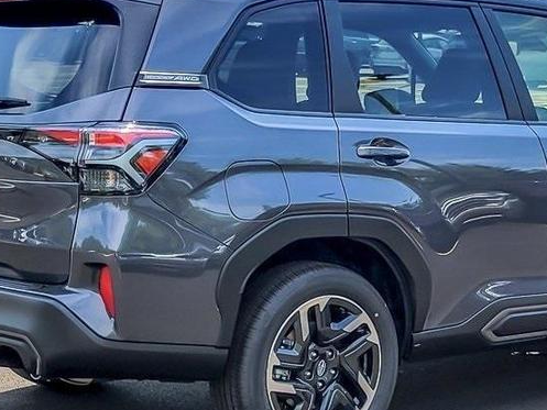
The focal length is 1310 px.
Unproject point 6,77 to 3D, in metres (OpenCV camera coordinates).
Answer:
(-0.98, -0.47, 4.88)

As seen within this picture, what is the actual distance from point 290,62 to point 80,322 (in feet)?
4.18

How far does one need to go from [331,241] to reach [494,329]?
0.84m

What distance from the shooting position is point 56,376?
14.9ft

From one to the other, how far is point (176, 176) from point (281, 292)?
23.7 inches

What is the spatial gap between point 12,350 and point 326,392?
1176 mm

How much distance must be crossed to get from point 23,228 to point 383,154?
1.35 metres

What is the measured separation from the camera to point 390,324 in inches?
197

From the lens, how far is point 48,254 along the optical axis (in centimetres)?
451

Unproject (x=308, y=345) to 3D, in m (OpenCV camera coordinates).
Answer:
(0.13, 0.52, 4.87)

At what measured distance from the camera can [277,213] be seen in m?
4.65

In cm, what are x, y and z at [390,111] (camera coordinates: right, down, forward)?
(46, -37, 510)

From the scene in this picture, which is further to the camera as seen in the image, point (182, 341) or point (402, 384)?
point (402, 384)

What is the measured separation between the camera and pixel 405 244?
497 cm

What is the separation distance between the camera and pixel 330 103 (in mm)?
4946

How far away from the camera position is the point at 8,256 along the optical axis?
4.64 meters

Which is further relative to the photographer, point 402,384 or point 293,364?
point 402,384

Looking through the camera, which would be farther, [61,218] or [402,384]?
[402,384]

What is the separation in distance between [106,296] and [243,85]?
0.93 m

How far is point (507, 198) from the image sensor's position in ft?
17.2

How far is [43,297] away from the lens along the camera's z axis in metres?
4.46
